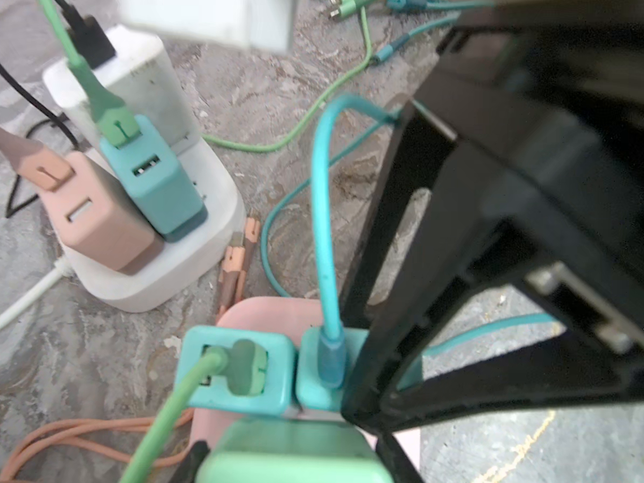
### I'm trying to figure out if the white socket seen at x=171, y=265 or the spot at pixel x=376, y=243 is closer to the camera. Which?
the spot at pixel x=376, y=243

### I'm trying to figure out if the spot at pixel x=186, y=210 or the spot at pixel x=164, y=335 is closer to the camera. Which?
the spot at pixel x=186, y=210

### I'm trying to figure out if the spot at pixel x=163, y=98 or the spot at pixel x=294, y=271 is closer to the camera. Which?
the spot at pixel x=163, y=98

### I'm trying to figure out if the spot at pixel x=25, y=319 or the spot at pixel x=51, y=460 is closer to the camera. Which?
the spot at pixel x=51, y=460

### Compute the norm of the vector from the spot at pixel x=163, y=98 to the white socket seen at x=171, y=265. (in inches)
approximately 3.1 inches

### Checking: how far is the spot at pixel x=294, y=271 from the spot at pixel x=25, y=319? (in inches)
approximately 6.5 inches

